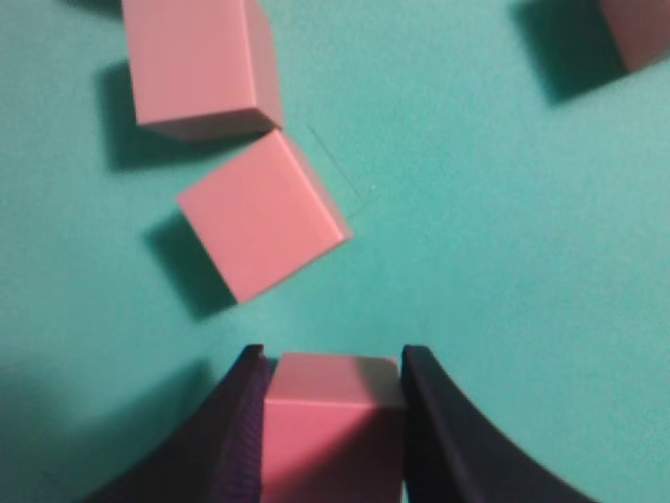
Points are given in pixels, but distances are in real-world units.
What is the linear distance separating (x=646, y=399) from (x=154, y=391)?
0.455 ft

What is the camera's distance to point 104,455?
0.156m

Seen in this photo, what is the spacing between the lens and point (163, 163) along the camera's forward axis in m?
0.152

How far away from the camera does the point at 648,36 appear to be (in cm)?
12.2

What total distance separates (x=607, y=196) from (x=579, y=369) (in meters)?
0.048

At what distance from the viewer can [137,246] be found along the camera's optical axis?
153 mm

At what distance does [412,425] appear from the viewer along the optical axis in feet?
0.329

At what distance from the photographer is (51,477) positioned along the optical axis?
0.158 metres

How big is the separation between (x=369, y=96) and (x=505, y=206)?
0.049 m

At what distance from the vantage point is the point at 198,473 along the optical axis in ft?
0.230

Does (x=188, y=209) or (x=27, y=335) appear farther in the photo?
(x=27, y=335)

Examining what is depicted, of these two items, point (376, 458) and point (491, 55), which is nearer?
point (376, 458)

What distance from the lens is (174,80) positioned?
122mm

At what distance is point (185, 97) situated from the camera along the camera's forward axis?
0.122 meters

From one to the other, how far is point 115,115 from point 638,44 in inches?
5.64

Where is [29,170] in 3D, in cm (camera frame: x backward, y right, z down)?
(-15.8, -9.3, -1.9)

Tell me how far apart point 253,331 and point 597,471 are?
4.04 inches

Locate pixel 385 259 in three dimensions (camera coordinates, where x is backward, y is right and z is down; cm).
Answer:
(-14.6, 1.4, 0.8)

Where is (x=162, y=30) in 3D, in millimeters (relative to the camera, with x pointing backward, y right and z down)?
(-123, -41, -48)

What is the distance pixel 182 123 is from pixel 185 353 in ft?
0.222
